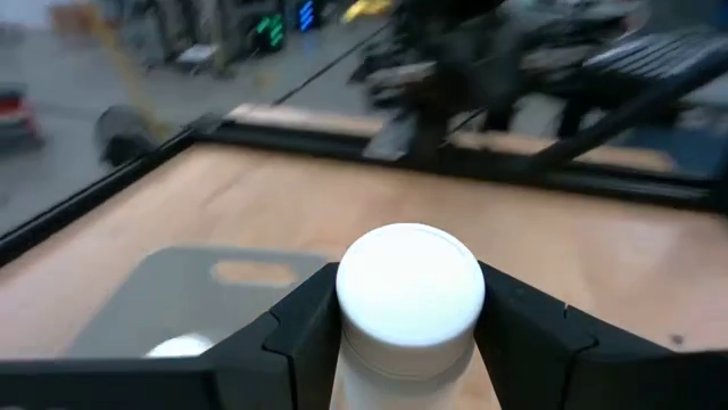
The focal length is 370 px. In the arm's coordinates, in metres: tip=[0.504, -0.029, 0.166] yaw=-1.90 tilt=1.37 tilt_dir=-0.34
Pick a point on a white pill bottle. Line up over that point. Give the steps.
White pill bottle: at (408, 297)
Where the gripper would land: (401, 273)
Error right in the image ~ -0.002 m
Error up in the image ~ -0.025 m
Image right, in the arm's axes = (cos(yaw), sin(yaw)) = (cos(-1.90), sin(-1.90)) = (-0.323, -0.946)
Image up, in the arm's axes = (-sin(yaw), cos(yaw)) = (0.946, -0.323)
Move = error right * image right + error up * image up = -0.002 * (-0.323, -0.946) + (-0.025) * (0.946, -0.323) = (-0.023, 0.010) m
Goal = tip + move = (0.504, -0.029) + (-0.023, 0.010) = (0.481, -0.019) m
Distance to move = sqrt((-0.023)**2 + 0.010**2) = 0.025 m
Lined up before moving (within 0.02 m)? 0.025 >= 0.02, so no
